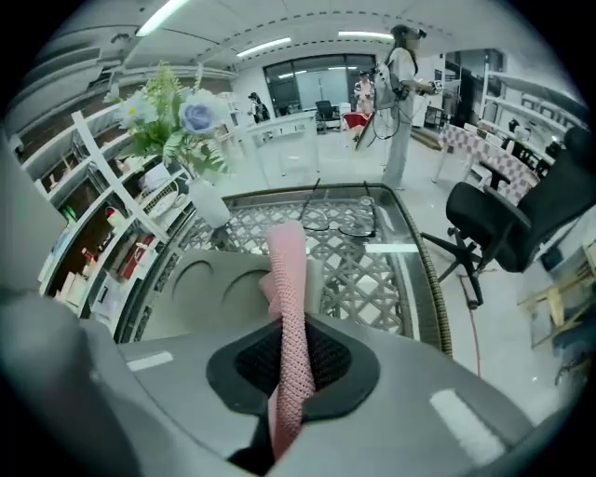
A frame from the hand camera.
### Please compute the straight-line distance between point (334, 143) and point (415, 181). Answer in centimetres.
202

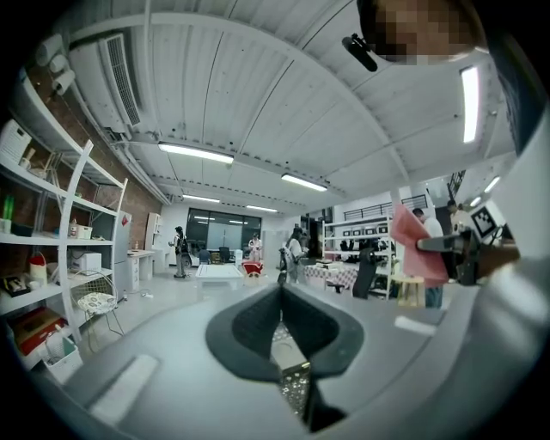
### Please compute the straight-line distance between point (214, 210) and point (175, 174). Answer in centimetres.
234

